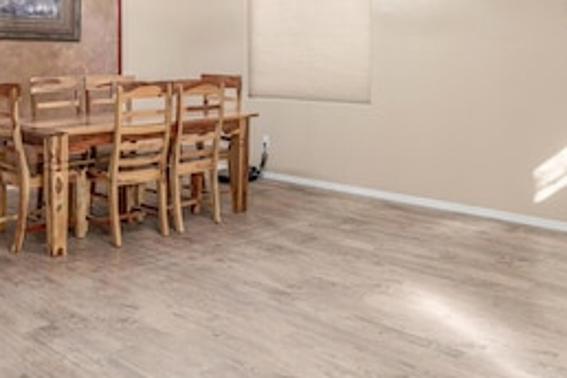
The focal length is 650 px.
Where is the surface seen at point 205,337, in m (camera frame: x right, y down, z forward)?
(-0.36, 0.64, 3.06)

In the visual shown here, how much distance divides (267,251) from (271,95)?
2.65m

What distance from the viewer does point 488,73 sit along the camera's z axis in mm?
5036

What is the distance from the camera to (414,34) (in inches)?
212

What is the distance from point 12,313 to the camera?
10.6 ft

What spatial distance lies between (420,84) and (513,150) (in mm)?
890

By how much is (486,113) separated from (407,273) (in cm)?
176

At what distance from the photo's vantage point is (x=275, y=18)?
6.41 meters

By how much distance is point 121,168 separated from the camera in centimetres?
436

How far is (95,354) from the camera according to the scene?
112 inches

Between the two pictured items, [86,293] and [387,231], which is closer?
[86,293]

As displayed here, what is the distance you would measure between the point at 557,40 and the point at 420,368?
9.53ft

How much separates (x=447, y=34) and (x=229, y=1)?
98.1 inches

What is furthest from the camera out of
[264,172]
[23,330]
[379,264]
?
[264,172]

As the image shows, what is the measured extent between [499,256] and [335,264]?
106cm

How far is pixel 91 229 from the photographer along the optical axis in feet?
15.4

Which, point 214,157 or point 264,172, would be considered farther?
point 264,172

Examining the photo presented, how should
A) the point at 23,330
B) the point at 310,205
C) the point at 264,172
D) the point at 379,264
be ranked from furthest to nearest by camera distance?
the point at 264,172, the point at 310,205, the point at 379,264, the point at 23,330

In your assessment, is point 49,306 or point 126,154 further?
point 126,154

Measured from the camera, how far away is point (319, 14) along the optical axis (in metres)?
6.05

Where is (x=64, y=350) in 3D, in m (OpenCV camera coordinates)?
(-0.95, 0.67, 2.87)

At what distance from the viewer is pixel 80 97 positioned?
5.25 meters

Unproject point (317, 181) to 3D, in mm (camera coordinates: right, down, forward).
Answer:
(299, -104, 6281)
